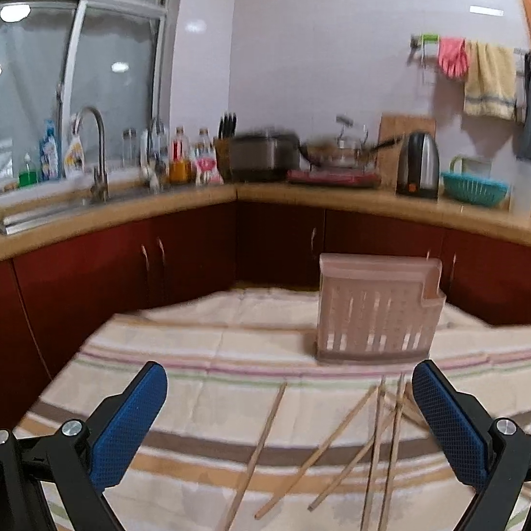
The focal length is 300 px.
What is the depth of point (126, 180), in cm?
114.4
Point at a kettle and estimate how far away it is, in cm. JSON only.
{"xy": [420, 162], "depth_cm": 81.2}
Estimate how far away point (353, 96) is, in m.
1.21
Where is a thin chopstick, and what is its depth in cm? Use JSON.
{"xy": [307, 465], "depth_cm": 26.2}
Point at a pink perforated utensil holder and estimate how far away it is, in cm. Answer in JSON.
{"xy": [380, 306], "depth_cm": 38.1}
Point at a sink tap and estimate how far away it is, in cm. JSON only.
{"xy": [101, 175], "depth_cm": 94.1}
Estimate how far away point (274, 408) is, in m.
0.34
